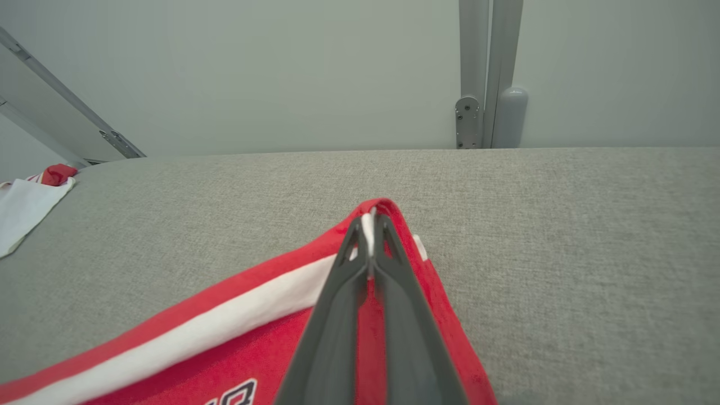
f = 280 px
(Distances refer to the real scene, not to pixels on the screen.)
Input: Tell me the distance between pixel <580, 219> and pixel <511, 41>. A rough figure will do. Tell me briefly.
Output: roughly 317 millimeters
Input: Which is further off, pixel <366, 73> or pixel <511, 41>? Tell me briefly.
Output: Pixel <366, 73>, it's more distant.
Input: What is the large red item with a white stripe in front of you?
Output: A piece of red fabric, probably a garment
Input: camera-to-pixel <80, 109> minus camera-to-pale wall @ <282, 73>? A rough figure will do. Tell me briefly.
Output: Around 236 millimeters, I think.
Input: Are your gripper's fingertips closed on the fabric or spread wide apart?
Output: Closed on the fabric
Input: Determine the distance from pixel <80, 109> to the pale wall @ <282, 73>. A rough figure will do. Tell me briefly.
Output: They're about 664 millimeters apart.
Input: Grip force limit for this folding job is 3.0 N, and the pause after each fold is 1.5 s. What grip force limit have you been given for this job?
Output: 3.0 N
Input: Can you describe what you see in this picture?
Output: Your grey gripper is pinching red fabric with a white stripe above a grey textured surface, with pale panels behind and some red and white cloth off to the left.
